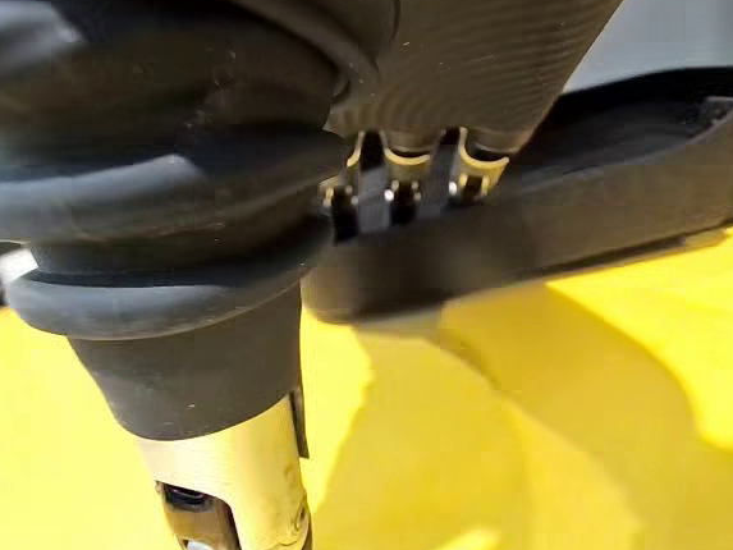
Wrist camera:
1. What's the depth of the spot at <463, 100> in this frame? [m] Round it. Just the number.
0.09
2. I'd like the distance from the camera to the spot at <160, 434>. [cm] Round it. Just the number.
6
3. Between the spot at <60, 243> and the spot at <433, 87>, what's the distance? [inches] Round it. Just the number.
3
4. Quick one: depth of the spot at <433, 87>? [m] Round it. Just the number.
0.08
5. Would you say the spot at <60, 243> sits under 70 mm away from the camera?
yep
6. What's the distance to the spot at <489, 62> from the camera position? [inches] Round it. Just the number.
3
